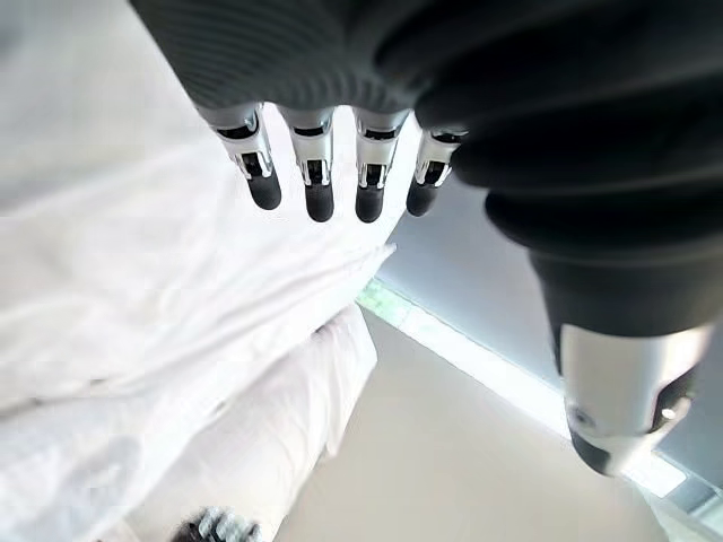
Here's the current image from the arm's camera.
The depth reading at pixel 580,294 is 3.1 inches.
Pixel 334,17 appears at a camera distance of 2.4 inches.
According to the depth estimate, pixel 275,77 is 3.1 inches from the camera.
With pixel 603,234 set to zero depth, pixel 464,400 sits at 58.6 inches.
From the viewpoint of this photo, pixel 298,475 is 32.9 inches away.
